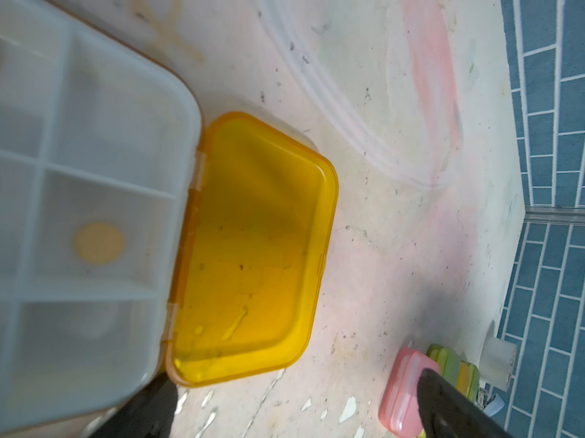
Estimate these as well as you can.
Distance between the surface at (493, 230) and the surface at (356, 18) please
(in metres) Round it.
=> 0.44
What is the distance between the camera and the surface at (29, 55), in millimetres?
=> 67
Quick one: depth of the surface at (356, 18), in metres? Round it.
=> 0.15
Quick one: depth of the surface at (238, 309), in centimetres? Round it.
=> 11
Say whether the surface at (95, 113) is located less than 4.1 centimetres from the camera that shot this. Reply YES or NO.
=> NO
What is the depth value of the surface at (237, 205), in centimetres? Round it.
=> 10
